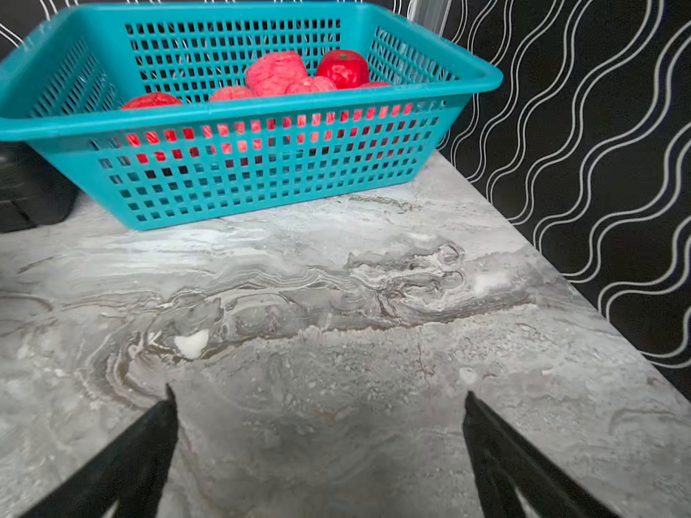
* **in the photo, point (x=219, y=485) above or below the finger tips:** Below.
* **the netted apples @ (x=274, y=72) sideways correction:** Left by 5.6 cm.
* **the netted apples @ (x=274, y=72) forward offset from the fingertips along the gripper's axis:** 30.8 cm.
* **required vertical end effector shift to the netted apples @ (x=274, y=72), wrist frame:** Up by 11.2 cm.
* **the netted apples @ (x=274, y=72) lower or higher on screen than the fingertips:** Higher.
